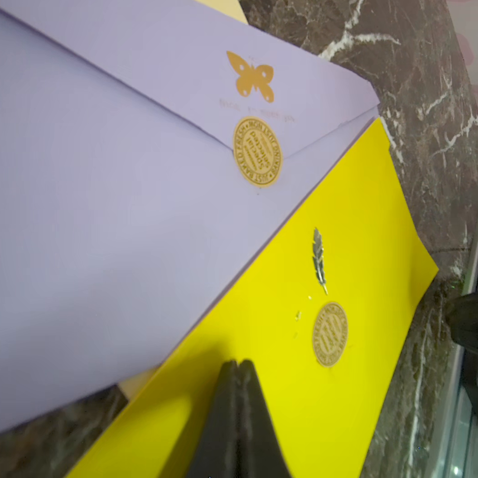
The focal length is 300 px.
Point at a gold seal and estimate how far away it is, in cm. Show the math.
Position in the image: (258, 156)
Edges: (243, 118), (270, 184)
Size in the image = √((270 − 243)² + (184 − 118)²) = 71 px
Real size ≈ 2.5 cm
Depth = focal length × real size ÷ size in the image = 300 × 2.5 ÷ 71 = 10.6 cm
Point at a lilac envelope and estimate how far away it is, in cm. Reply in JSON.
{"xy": [41, 216], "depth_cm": 6.9}
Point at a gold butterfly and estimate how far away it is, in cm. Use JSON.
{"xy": [252, 76], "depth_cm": 12.0}
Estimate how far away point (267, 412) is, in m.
0.07
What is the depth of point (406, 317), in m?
0.19
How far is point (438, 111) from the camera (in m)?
0.29
